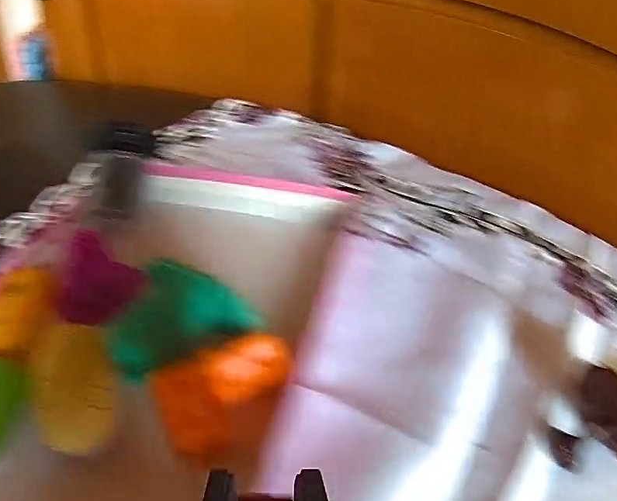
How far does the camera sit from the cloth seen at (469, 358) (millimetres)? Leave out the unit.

261

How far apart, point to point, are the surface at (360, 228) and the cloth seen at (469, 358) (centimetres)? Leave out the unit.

12.6

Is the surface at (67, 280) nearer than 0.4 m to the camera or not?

yes

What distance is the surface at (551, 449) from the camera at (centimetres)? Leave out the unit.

21.2

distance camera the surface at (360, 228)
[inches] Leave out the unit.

13.6

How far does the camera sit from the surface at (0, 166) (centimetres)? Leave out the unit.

43.8

